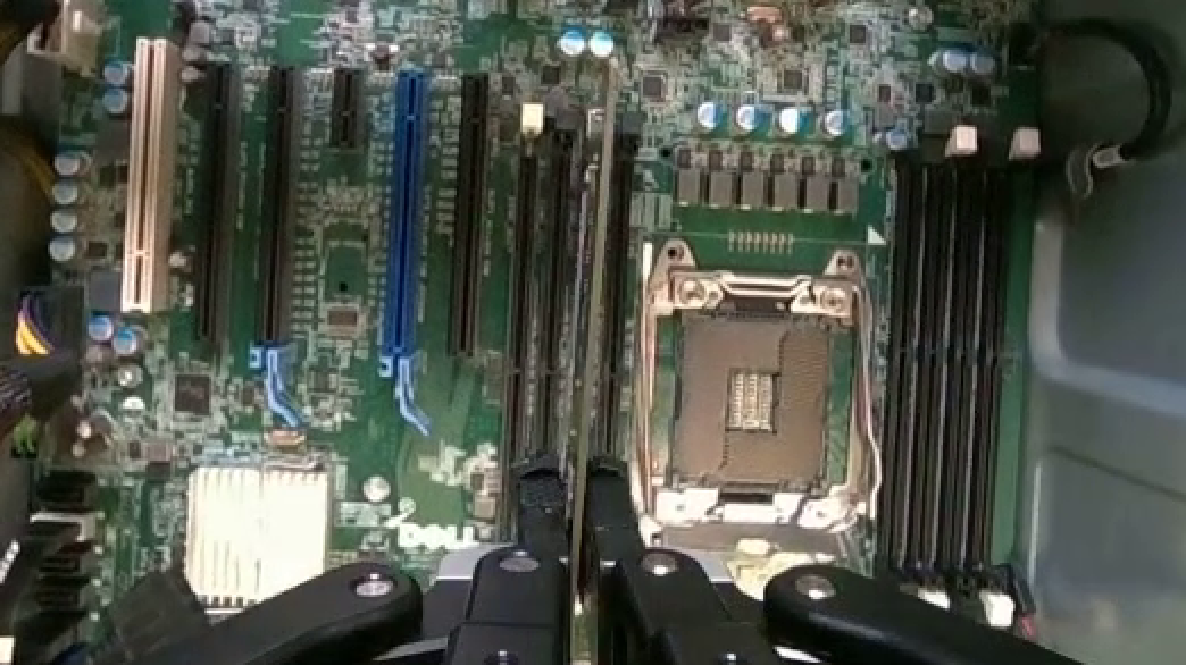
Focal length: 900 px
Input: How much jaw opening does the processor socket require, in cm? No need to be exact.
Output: 5 cm
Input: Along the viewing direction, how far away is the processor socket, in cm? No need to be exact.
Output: 29 cm
